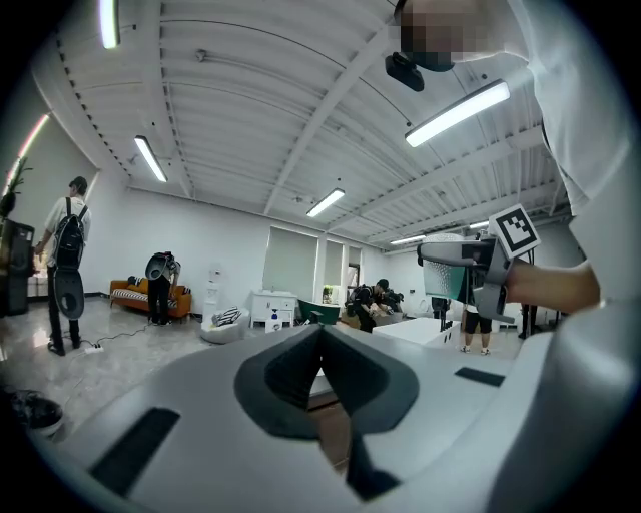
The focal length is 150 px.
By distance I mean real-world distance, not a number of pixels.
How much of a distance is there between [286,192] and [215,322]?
110.51 inches

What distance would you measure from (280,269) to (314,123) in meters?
3.295

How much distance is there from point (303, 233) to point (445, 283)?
430.1cm

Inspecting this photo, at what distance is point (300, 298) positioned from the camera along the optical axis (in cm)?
409.1

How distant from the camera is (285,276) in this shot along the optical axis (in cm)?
394.7

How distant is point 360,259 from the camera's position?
17.563ft

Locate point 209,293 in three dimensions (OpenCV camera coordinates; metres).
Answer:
(-2.286, 0.819, 2.695)

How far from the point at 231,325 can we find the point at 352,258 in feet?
13.761

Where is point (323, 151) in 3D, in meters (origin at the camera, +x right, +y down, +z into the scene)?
(0.048, -1.428, 1.873)

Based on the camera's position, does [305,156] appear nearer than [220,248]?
Yes

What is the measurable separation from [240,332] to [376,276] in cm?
475.9

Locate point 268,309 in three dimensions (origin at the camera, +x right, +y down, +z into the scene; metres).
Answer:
(-1.106, 1.209, 3.099)

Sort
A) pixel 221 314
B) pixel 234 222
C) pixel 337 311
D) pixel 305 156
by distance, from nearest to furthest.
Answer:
1. pixel 305 156
2. pixel 221 314
3. pixel 234 222
4. pixel 337 311

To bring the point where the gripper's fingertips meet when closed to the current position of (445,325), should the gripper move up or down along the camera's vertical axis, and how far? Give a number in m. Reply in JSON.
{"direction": "down", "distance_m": 0.851}

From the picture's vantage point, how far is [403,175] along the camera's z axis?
2.132m

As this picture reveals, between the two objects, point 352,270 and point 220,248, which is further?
point 352,270

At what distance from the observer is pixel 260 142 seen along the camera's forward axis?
172.3 cm

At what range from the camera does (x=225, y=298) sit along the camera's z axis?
3072 millimetres

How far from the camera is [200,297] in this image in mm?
2809

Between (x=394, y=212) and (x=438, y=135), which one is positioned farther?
(x=394, y=212)

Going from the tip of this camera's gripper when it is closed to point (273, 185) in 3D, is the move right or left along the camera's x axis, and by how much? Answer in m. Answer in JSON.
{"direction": "left", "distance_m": 0.866}

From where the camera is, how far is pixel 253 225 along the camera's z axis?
11.939 ft

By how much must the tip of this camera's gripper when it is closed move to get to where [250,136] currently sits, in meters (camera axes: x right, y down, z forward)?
(-0.922, -1.617, 1.502)

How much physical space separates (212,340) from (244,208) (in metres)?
2.878

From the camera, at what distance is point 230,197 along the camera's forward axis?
10.465 ft

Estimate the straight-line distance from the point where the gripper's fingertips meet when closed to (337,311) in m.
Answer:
4.050

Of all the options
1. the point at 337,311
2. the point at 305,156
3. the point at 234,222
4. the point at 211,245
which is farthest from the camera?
the point at 337,311
